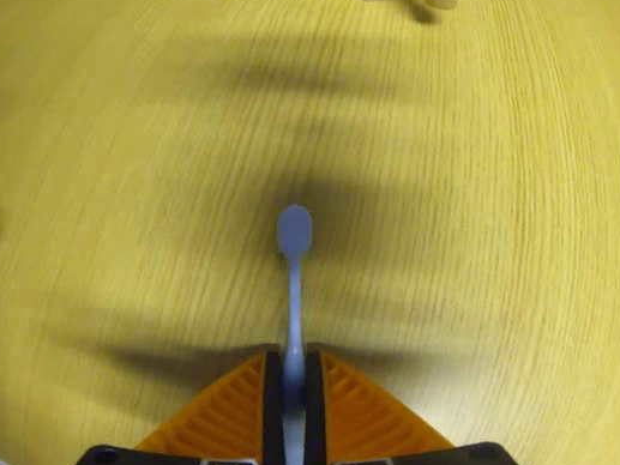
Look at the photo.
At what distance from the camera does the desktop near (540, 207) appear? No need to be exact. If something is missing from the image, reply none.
17 cm.
